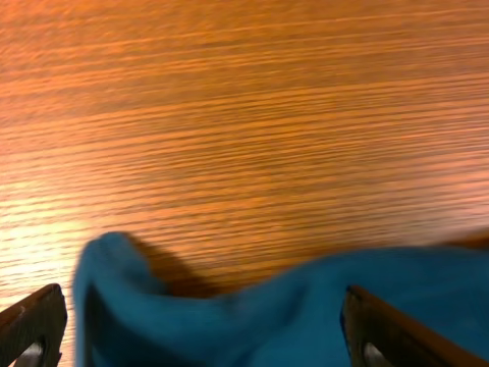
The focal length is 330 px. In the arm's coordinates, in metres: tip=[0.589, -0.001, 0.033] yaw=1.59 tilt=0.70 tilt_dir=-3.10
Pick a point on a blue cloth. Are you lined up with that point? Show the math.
Blue cloth: pixel (460, 289)
Going straight down, the gripper lands at: (205, 291)
Gap right in the image ~ 0.102 m
Gap up in the image ~ 0.002 m
Image right, in the arm's axes = (cos(yaw), sin(yaw)) = (cos(1.59), sin(1.59)) = (-0.019, 1.000)
Image up, in the arm's axes = (-sin(yaw), cos(yaw)) = (-1.000, -0.019)
Move = gap right * image right + gap up * image up = 0.102 * (-0.019, 1.000) + 0.002 * (-1.000, -0.019) = (-0.004, 0.102) m
Target = tip + move = (0.589, -0.001) + (-0.004, 0.102) = (0.585, 0.101) m
Length of the move = sqrt((-0.004)**2 + 0.102**2) = 0.102 m
Lined up (within 0.02 m)? 0.102 >= 0.02, so no
